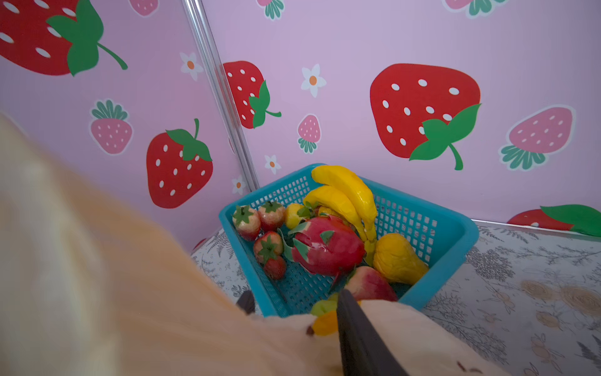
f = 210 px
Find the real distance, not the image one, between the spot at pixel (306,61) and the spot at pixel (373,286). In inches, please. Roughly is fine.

17

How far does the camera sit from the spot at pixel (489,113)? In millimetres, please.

345

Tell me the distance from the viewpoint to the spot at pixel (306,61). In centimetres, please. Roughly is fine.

46

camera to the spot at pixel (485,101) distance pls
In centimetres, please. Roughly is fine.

34

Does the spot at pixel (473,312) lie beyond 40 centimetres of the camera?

no

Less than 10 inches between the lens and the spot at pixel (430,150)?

no

